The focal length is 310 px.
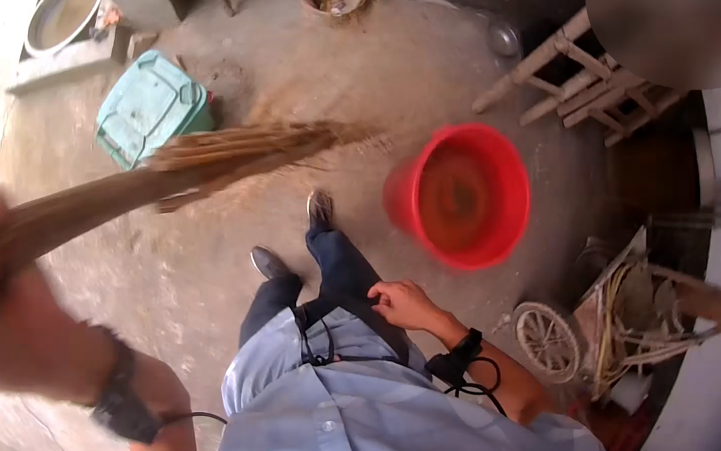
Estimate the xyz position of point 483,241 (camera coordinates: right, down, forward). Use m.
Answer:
(0.482, 0.068, 1.166)

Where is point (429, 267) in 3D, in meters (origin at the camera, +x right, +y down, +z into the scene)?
(0.358, 0.223, 1.604)

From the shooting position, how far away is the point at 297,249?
1392 millimetres

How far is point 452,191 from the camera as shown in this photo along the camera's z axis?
118.7 cm

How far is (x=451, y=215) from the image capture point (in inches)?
47.39

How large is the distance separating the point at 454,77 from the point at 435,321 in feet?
4.90

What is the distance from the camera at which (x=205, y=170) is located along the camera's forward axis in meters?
0.24

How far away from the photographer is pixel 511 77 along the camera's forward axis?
120.7 centimetres

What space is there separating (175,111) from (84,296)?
119.8cm

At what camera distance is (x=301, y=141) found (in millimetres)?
452

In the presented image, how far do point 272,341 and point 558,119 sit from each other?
2.16 m

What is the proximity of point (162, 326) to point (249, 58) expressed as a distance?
1.38m

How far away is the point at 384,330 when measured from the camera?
485 mm

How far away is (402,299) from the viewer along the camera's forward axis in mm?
509

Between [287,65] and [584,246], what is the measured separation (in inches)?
92.03

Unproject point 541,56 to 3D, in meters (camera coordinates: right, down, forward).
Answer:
(0.769, -0.654, 0.989)

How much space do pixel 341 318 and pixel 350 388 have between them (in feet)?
0.69

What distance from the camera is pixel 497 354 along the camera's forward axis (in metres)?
0.44
